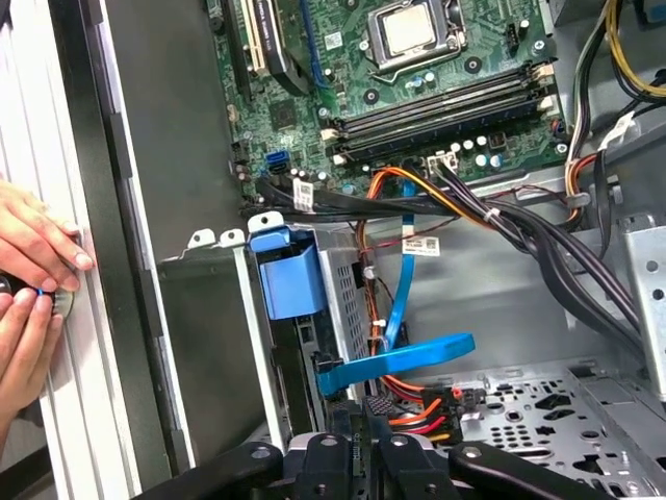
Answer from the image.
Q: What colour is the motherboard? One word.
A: Green
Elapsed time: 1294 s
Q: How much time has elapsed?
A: The elapsed time is 1294 s.
Q: Distance to point <387, 40> exceeds distance to the point at pixel <292, 279> by how much?
A: 4.7 inches
Q: Quick one: depth of point <328, 225>?
A: 10.7 inches
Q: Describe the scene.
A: An open computer case shows a green circuit board, bundles of cables and bare metal panels. A black gripper reaches in from the bottom edge. At the left, a person's hands hold a small object.
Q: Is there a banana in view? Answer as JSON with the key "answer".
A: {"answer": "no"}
